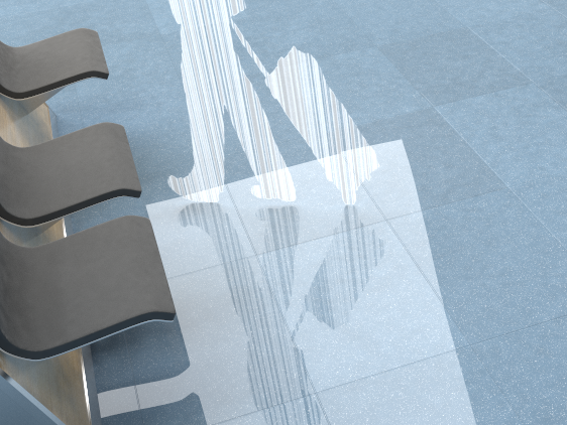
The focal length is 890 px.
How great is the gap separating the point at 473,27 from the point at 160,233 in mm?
2139

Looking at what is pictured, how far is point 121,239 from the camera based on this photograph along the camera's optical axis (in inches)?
104

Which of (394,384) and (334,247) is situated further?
(334,247)

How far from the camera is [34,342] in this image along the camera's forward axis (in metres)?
2.34

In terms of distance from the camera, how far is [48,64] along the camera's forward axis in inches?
150

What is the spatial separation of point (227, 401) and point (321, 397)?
0.27 m

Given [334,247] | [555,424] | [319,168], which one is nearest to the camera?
[555,424]

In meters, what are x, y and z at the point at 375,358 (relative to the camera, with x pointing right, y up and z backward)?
(0.28, -0.44, -2.66)

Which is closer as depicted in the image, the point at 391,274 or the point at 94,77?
the point at 391,274

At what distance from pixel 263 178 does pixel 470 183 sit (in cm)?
79

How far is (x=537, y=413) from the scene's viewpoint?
2.39m

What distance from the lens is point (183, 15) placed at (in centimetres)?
310

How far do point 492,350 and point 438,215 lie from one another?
749 millimetres

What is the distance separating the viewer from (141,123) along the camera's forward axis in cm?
416

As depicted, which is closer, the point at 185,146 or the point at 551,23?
the point at 185,146

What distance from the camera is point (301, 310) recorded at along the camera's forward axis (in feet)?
9.51

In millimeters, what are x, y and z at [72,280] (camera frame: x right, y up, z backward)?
(-580, -190, -2539)

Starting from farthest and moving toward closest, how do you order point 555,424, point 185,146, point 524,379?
1. point 185,146
2. point 524,379
3. point 555,424

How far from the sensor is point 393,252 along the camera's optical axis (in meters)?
3.09

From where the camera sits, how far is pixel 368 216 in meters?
3.30

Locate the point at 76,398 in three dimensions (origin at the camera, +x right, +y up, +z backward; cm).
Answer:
(-58, -52, -256)

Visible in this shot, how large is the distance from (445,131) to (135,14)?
7.61ft

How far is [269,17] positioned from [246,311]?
8.28ft
